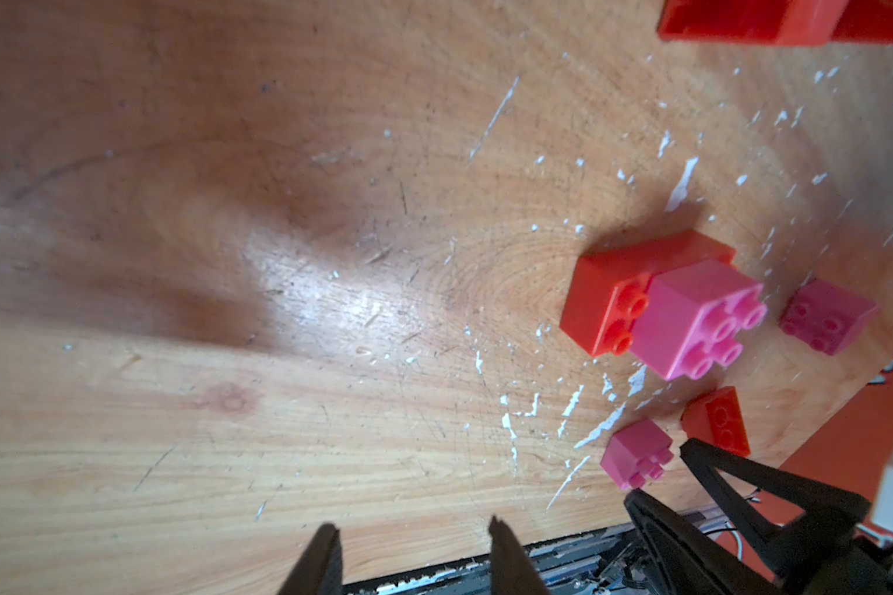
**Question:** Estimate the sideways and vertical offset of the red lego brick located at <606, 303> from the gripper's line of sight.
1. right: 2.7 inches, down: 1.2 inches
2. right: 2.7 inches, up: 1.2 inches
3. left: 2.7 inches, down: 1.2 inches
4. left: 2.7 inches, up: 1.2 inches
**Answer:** 2. right: 2.7 inches, up: 1.2 inches

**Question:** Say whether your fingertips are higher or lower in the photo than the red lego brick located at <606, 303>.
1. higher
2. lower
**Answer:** 2. lower

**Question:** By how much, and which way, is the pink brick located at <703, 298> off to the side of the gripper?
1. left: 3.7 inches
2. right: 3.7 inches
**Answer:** 2. right: 3.7 inches

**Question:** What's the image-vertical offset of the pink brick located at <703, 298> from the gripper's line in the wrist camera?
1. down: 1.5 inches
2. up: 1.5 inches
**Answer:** 2. up: 1.5 inches

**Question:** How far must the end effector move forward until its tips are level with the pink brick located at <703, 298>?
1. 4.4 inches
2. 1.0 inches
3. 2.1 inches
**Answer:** 3. 2.1 inches

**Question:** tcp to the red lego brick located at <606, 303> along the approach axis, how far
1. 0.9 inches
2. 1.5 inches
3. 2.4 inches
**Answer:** 3. 2.4 inches

